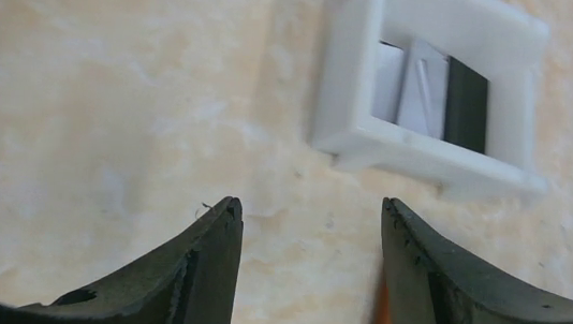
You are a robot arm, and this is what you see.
Straight-line distance, point (268, 219) to point (125, 220)? (in metres) Tell me briefly.
Answer:
Straight line: 0.084 m.
Straight-line distance, point (516, 53) to point (334, 162)? (in metres) Tell me briefly.
Answer:
Straight line: 0.160 m.
Straight-line distance, point (458, 189) to point (517, 40)? (in metres) Tell me briefly.
Answer:
Straight line: 0.114 m.
Can you tell if point (516, 53) is more than 0.21 m away from the camera? Answer yes or no.
Answer:
yes
Guess how far point (268, 219) is from the lens. (in metres) Tell me briefly.
Answer:
It's 0.290 m away.
Looking at this photo, what's the depth of point (203, 61)? (in metres) Tell me briefly.
Answer:
0.293 m or so.
